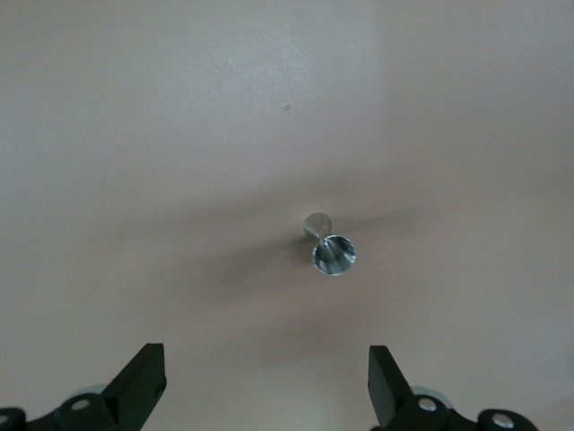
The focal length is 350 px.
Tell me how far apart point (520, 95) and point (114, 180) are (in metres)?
0.56

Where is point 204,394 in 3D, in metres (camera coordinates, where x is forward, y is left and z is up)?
(0.553, 0.137, -0.280)

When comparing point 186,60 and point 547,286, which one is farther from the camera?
point 547,286

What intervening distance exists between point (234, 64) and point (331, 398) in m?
0.53

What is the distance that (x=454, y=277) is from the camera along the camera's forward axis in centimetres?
53.7

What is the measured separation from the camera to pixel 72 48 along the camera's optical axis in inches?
16.12

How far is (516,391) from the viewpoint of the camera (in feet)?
2.00

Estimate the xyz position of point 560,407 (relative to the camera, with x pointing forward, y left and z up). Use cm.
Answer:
(62.5, -48.7, -33.9)

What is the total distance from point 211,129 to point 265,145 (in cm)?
7.3

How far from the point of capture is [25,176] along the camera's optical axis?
0.44 m

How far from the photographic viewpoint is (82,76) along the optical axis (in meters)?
0.42

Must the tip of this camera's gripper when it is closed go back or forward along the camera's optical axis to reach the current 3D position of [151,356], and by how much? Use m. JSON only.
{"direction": "back", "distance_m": 0.021}

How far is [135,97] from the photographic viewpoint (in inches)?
16.91

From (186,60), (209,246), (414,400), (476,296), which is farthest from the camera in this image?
(476,296)

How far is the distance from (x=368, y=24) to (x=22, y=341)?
2.122ft

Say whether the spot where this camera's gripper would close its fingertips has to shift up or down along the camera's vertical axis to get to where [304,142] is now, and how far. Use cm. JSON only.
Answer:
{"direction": "up", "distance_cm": 16.4}

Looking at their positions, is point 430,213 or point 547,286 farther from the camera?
point 547,286

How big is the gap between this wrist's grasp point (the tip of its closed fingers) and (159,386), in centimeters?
5.0

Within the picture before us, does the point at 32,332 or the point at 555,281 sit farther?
the point at 555,281

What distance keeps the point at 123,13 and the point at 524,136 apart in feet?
1.79

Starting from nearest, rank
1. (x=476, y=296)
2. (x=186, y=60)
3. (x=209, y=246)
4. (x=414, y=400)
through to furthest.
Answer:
(x=414, y=400), (x=186, y=60), (x=209, y=246), (x=476, y=296)

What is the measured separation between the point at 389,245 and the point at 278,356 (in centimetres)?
24.4

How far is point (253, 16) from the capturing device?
1.367ft

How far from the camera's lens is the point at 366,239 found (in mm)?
507

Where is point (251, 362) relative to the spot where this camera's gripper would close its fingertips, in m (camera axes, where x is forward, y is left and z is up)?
(0.381, 0.050, -0.162)

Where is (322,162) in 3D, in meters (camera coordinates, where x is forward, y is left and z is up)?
(0.472, -0.044, 0.076)

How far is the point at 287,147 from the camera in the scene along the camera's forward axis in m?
0.46
